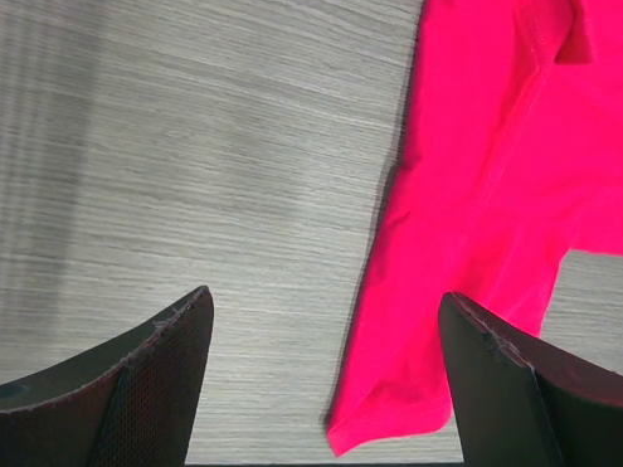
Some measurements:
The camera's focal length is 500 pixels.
> Camera distance of pixel (x=204, y=155)? Give it in mm.
262 mm.
> Tell me whether pixel (x=282, y=241) is closer to the camera than pixel (x=98, y=365).
No.
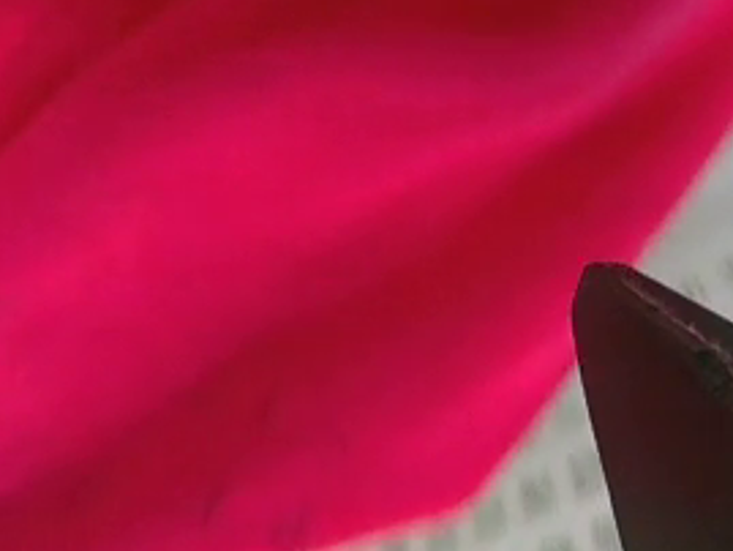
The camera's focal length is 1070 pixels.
> Camera distance of pixel (x=393, y=77)? Give it in mm.
164 mm.
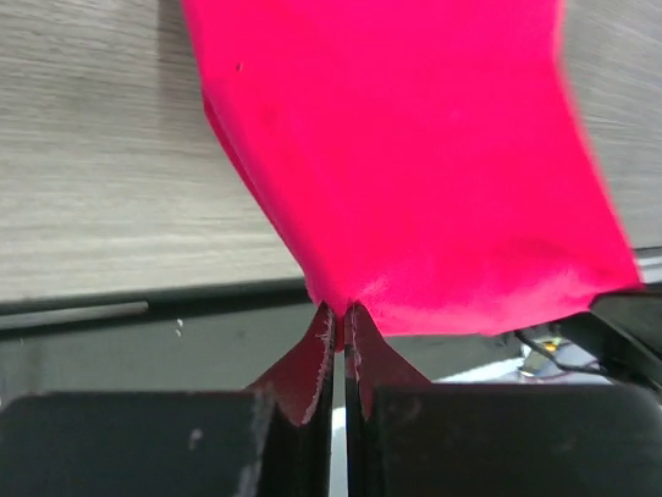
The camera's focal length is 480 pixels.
> Camera distance of pixel (x=0, y=253)? Give it in mm.
211 mm.
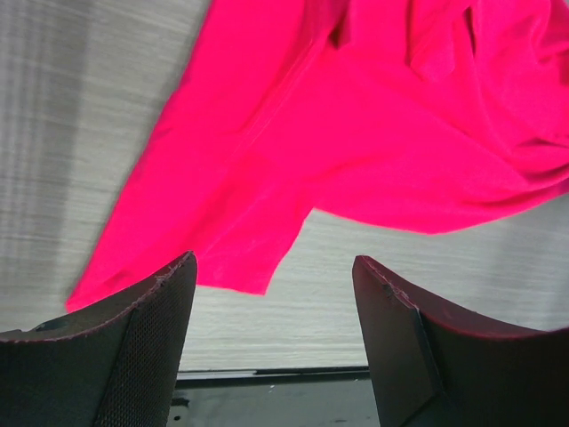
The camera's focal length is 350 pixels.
> Camera distance of pixel (x=43, y=60)? Give it in mm.
208 mm.
